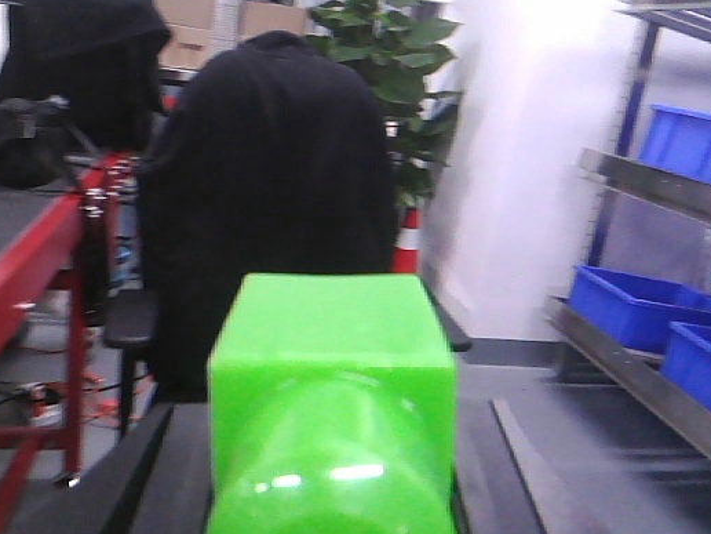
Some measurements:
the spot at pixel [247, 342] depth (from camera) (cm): 9.1
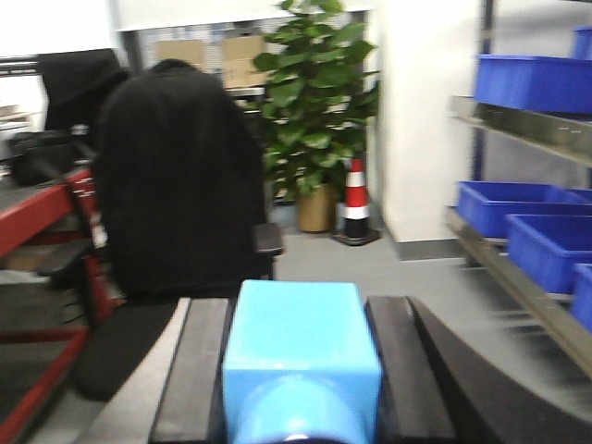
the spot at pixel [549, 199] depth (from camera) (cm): 208.9
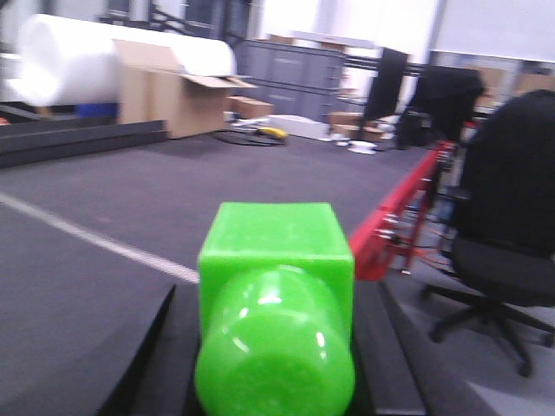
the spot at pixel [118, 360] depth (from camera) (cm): 8.1
